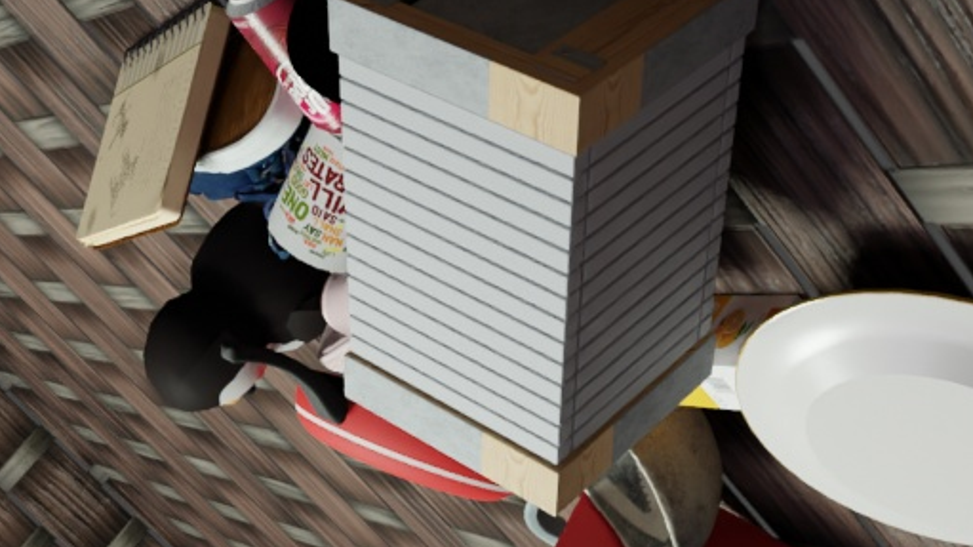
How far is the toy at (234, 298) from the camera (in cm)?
145.7
